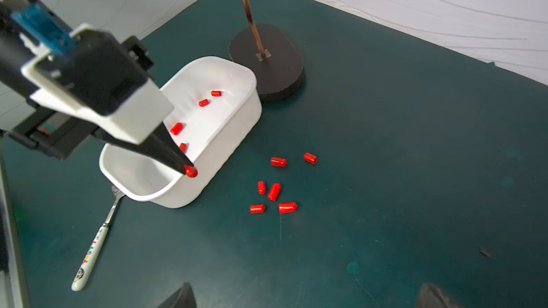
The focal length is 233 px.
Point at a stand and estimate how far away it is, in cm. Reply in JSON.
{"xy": [270, 66], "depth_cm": 46.3}
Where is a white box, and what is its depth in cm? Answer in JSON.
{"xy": [237, 127], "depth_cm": 37.3}
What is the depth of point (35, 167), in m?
0.462
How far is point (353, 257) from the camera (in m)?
0.290
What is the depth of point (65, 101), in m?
0.120
